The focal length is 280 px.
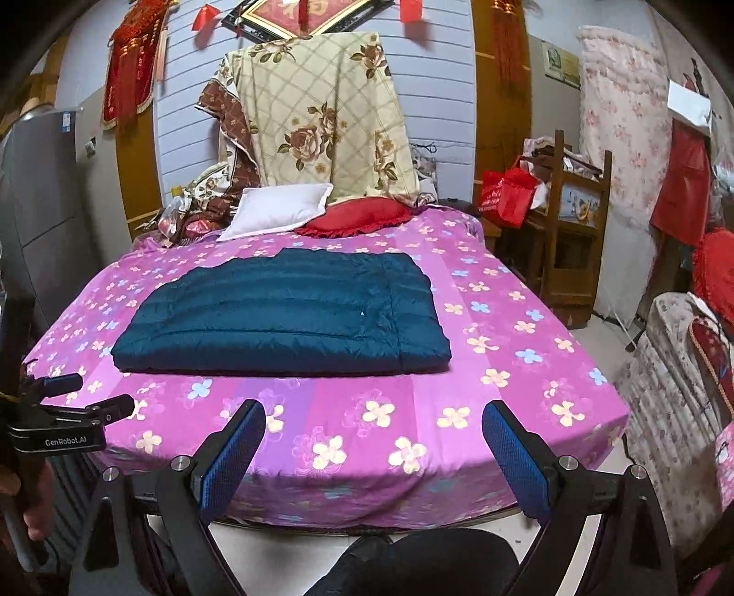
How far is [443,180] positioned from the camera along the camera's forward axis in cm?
133.7

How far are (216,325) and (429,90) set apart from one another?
58.44 inches

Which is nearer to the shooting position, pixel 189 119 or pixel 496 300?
pixel 496 300

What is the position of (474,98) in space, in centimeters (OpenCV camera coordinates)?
(54.9, -119.9, 105.6)

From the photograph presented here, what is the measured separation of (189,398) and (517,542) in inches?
30.48

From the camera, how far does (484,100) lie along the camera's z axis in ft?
3.430

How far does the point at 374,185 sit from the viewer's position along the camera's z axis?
1.223m

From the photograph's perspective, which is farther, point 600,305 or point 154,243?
point 600,305

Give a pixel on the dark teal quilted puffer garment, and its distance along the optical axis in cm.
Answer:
(285, 317), 36.2 cm

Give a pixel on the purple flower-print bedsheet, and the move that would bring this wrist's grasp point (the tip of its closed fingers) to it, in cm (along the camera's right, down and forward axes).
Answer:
(505, 367), offset (19.6, 2.4, 24.8)

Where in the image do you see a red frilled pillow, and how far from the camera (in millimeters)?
(356,217), 939 millimeters

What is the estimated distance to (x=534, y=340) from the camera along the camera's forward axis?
423 millimetres

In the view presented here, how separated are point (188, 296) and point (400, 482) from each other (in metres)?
0.449

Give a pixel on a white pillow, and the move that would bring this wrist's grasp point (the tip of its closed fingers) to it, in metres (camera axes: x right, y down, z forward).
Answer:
(280, 211), offset (-0.340, -0.471, 0.850)

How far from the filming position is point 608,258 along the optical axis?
1045 millimetres

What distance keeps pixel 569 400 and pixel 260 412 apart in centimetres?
38.7

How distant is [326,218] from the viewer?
36.31 inches

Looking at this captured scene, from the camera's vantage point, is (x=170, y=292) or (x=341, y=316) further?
(x=170, y=292)

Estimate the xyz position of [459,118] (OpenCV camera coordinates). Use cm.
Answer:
(46.8, -108.1, 113.5)

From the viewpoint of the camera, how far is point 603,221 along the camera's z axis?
936mm

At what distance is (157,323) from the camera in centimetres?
39.6
